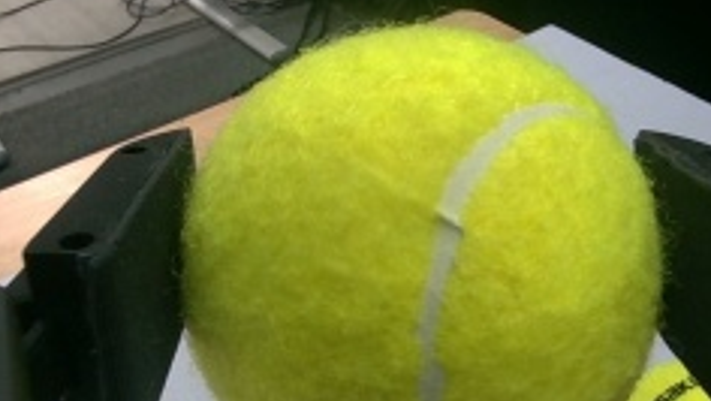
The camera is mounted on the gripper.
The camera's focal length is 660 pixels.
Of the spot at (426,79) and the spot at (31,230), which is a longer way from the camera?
spot at (31,230)
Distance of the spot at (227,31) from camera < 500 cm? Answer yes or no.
yes
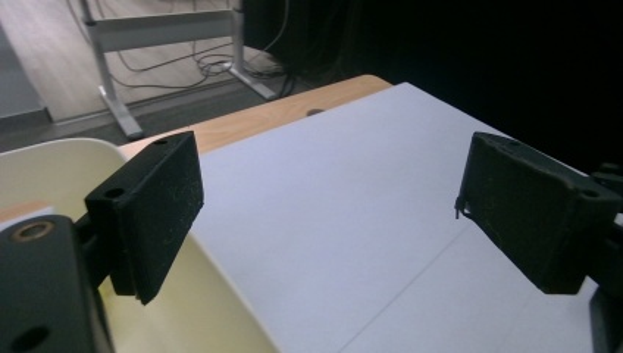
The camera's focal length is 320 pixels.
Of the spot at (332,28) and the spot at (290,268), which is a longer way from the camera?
spot at (332,28)
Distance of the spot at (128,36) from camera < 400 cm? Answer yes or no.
yes
